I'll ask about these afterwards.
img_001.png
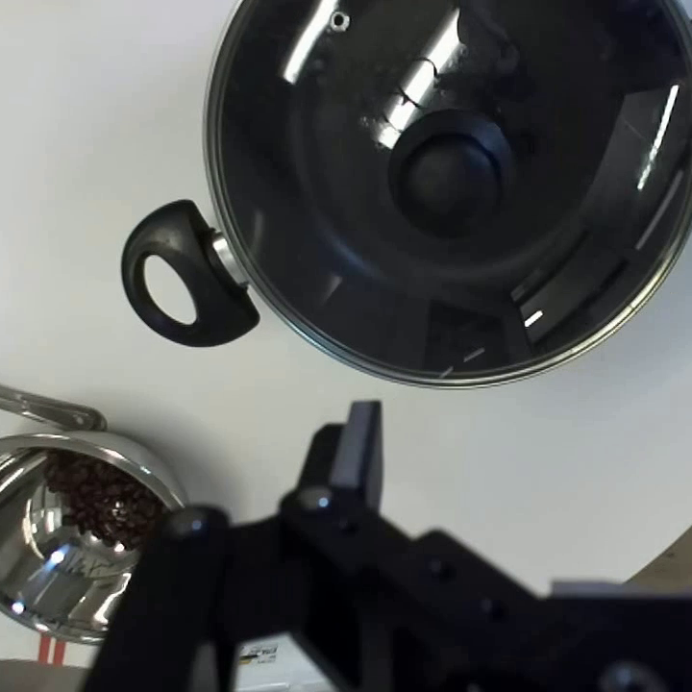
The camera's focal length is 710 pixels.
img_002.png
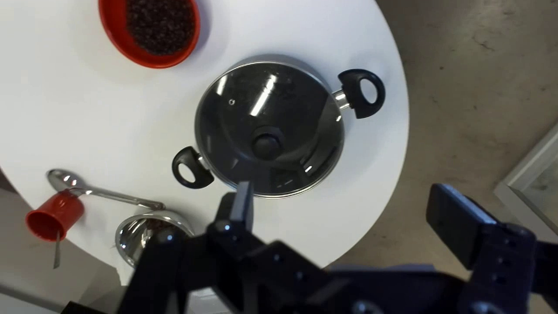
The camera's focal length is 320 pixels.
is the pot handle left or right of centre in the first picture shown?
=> Left.
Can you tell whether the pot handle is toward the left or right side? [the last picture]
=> Left.
